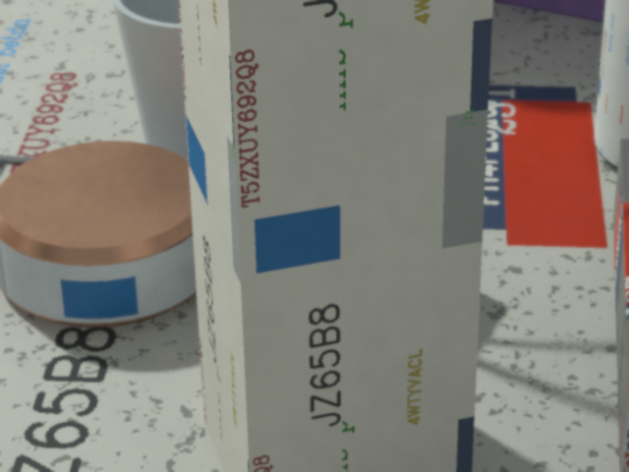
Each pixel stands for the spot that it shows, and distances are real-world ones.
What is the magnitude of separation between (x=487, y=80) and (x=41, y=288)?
224 millimetres

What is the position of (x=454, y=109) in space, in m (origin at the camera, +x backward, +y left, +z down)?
(-0.489, -0.039, -0.035)

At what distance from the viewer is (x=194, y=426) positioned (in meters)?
0.605

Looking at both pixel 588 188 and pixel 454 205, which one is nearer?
pixel 454 205

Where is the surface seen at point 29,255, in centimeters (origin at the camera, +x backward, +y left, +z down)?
(-63.9, 10.2, 0.7)

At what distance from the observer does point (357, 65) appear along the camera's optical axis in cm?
47.2

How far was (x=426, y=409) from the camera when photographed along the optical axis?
0.544 metres

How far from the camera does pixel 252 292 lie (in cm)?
50.2

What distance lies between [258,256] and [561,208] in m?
0.250

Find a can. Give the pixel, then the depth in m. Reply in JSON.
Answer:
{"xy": [98, 234], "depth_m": 0.642}

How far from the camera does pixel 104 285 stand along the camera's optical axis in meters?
0.639

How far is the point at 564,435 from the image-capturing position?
1.963ft

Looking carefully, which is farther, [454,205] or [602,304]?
[602,304]

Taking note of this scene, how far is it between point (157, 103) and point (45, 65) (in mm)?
132

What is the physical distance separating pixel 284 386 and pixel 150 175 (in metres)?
0.175

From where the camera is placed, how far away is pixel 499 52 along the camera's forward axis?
83.3 centimetres

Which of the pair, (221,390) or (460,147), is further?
(221,390)

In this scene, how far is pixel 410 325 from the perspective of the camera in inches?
20.66
